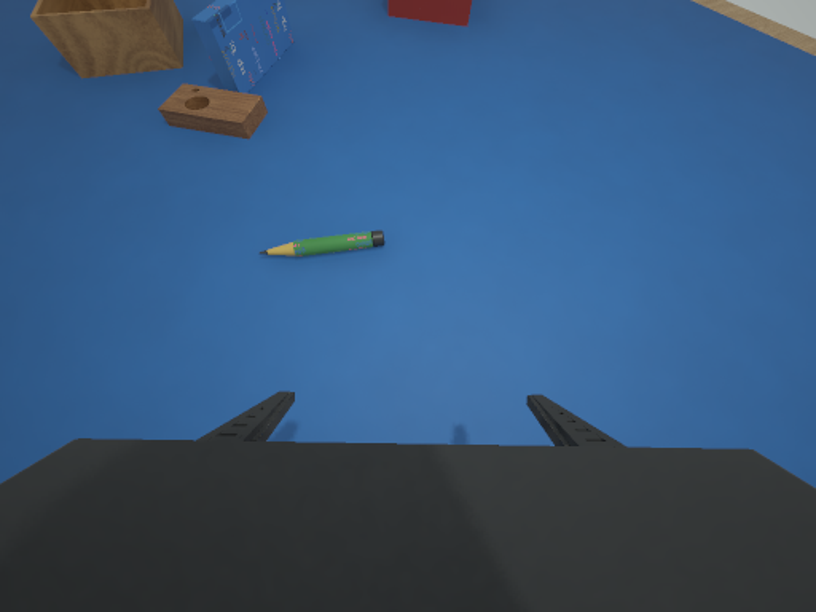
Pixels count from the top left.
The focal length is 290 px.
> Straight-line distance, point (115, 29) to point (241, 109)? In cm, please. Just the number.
18.2
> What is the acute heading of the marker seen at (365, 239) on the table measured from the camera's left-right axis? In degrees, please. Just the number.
11
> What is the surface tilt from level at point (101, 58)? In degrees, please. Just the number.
90
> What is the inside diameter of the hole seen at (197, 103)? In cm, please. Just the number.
2.5
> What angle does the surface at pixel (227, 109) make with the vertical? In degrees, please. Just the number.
90
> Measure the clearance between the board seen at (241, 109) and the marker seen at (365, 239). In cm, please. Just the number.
16.1
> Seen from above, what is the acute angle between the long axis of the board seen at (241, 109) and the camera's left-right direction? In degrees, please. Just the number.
11
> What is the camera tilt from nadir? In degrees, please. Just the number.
26
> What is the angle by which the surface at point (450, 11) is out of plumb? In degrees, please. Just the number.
0
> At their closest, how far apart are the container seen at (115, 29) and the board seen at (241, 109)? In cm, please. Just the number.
7.7
